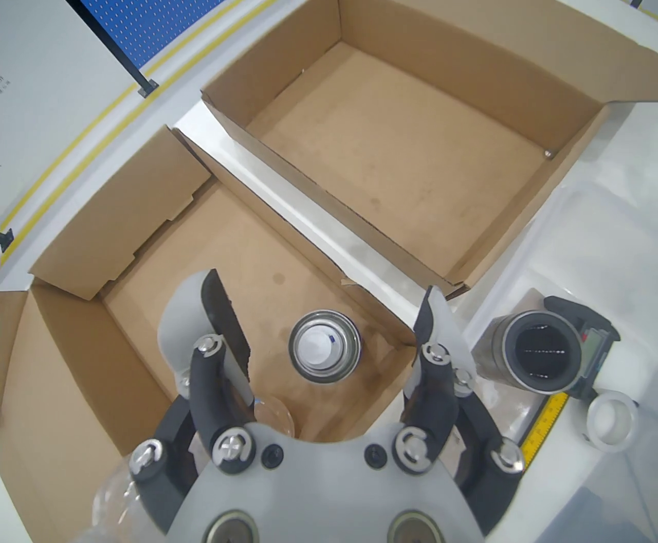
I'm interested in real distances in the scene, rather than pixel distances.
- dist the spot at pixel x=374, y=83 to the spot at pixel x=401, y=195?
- 0.160 m
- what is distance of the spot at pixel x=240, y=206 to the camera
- 0.279 m
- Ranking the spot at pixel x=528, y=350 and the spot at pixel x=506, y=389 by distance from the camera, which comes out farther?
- The spot at pixel x=506, y=389
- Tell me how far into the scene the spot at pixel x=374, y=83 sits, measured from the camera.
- 0.293 m
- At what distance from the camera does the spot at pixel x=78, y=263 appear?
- 0.245 m
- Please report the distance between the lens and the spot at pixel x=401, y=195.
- 0.256 m
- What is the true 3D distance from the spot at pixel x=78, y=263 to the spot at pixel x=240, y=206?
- 0.179 m
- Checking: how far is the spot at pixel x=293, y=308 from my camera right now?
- 0.245 m
